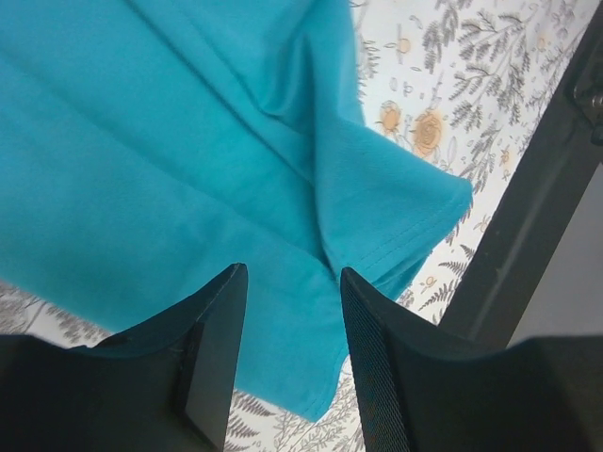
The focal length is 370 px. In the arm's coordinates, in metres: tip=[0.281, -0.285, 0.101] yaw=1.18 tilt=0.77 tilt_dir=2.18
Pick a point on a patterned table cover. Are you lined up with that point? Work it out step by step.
Patterned table cover: at (459, 75)
Where the gripper would land if it went straight down: (229, 229)
Error right in the picture ≈ 0.182 m
Error up in the picture ≈ 0.098 m
Picture right, in the arm's axes = (cos(yaw), sin(yaw)) = (cos(1.18), sin(1.18)) = (0.381, 0.925)
Picture up, in the arm's axes = (-sin(yaw), cos(yaw)) = (-0.925, 0.381)
Move = error right · picture right + error up · picture up = 0.182 · (0.381, 0.925) + 0.098 · (-0.925, 0.381) = (-0.021, 0.206) m
Goal = tip + move = (0.281, -0.285) + (-0.021, 0.206) = (0.260, -0.079) m
Distance to move = √((-0.021)² + 0.206²) = 0.207 m
Lined up (within 0.02 m)? 0.207 ≥ 0.02, so no
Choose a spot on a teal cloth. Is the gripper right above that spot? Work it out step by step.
Teal cloth: at (185, 138)
Where the gripper would land if it went straight down: (229, 229)
Error right in the picture ≈ -0.023 m
Error up in the picture ≈ 0.052 m
Picture right, in the arm's axes = (cos(yaw), sin(yaw)) = (cos(1.18), sin(1.18)) = (0.381, 0.925)
Picture up, in the arm's axes = (-sin(yaw), cos(yaw)) = (-0.925, 0.381)
Move = error right · picture right + error up · picture up = -0.023 · (0.381, 0.925) + 0.052 · (-0.925, 0.381) = (-0.057, -0.001) m
Goal = tip + move = (0.281, -0.285) + (-0.057, -0.001) = (0.224, -0.286) m
Distance to move = √((-0.057)² + (-0.001)²) = 0.057 m
Lined up (within 0.02 m)? 0.057 ≥ 0.02, so no
